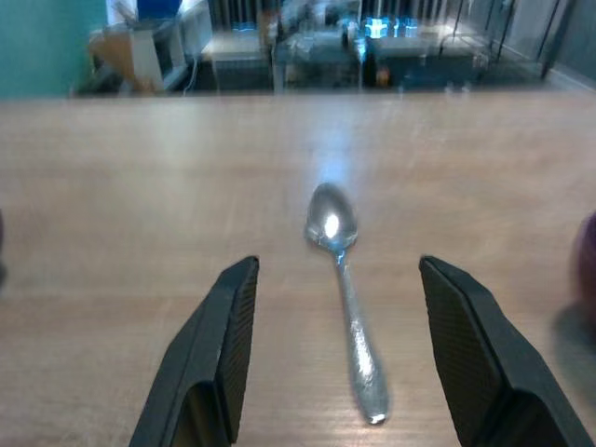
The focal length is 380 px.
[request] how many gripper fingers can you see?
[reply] There are two gripper fingers in view.
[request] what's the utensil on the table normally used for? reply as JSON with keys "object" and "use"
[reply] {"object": "spoon", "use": "eating, stirring or scooping food"}
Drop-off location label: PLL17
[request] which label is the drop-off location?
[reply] PLL17
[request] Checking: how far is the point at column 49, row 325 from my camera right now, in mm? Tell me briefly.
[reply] Looking through the camera, the point at column 49, row 325 is about 208 millimetres away.
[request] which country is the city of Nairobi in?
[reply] Nairobi is in Kenya.
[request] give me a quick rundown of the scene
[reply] A metal spoon lies on a light wooden surface between two dark gripper fingers, with its bowl pointing away from the camera. A dark reddish object is cut off at the right edge. The background is blurry, with some equipment and bluish lights.
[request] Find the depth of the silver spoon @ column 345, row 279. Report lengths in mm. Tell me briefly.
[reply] Along the camera's viewing axis, the silver spoon @ column 345, row 279 is 226 millimetres out.
